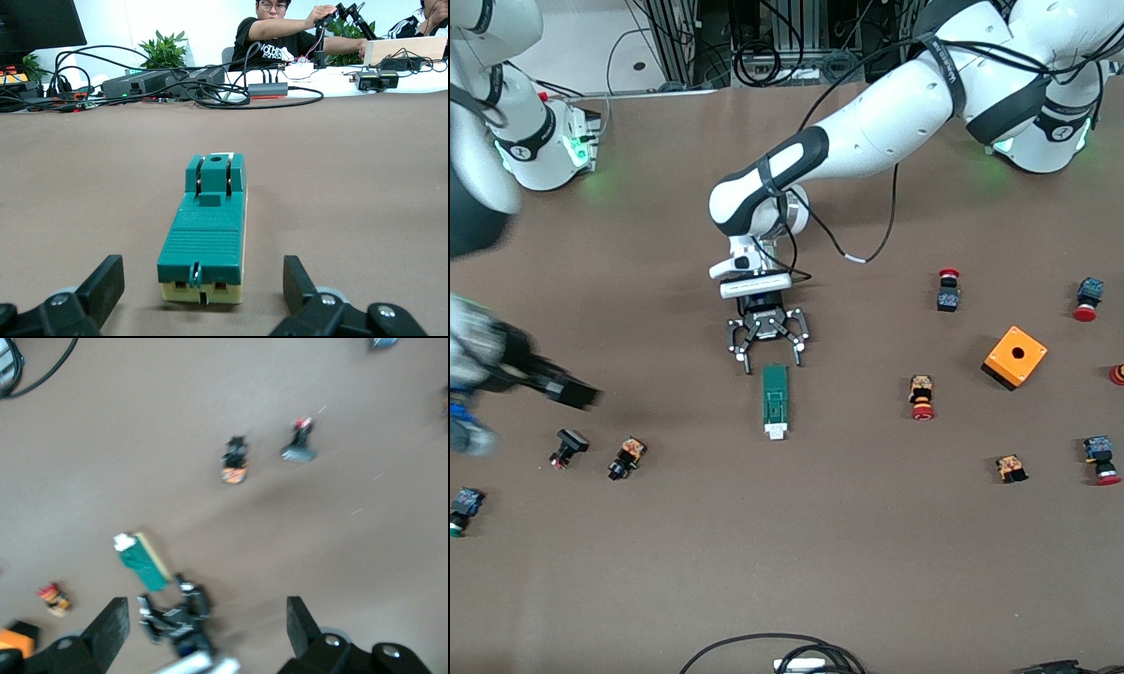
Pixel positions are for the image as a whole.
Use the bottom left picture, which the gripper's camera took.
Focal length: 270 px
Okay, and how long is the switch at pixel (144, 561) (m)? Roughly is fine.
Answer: 0.13 m.
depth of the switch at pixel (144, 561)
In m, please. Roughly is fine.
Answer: 0.52 m.
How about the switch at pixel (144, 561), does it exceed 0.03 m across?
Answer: Yes.
